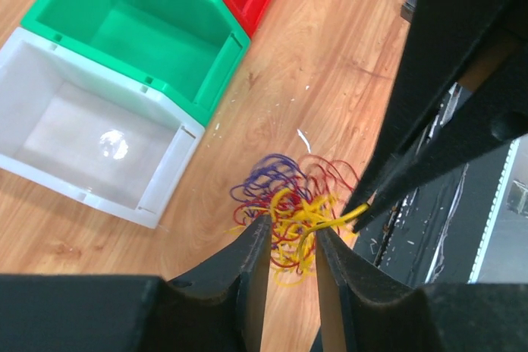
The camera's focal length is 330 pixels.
If the white bin located at x=70, y=125 is the target, which direction of camera turn would correct the aim, right or left?
[A] right
[B] left
[B]
Which side of the frame should the arm head for if it wants to avoid the organizer located at x=173, y=43: left or right?
[A] left
[B] right
[B]
If the white bin located at x=70, y=125 were dragged vertically to the bottom of the photo, would the bottom-left quarter contain it?
[A] yes
[B] no
[A]
